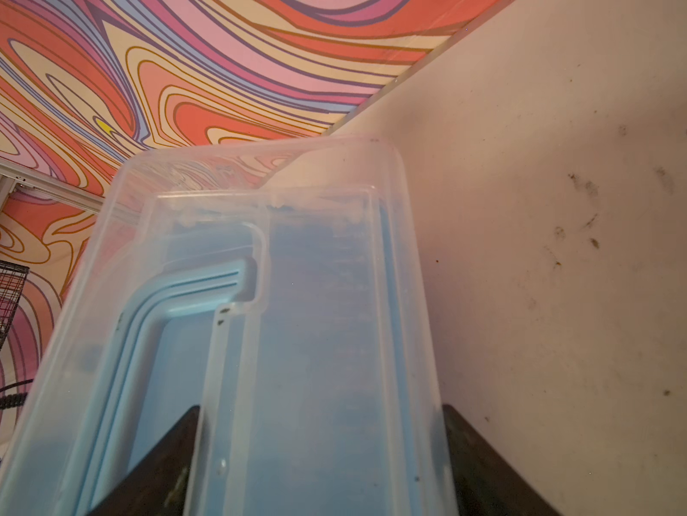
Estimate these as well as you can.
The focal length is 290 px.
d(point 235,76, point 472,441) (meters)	0.41
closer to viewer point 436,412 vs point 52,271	point 436,412
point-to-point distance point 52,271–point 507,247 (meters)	0.87
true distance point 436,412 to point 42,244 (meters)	0.87
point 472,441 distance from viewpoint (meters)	0.08
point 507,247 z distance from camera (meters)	0.18
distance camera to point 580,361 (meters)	0.14
